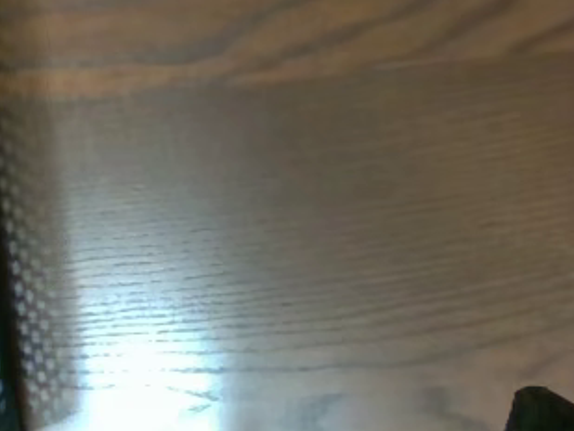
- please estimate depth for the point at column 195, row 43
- 0.306 metres
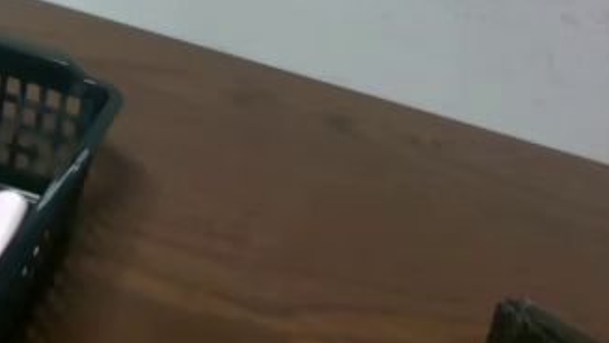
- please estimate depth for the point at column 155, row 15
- 0.577 metres
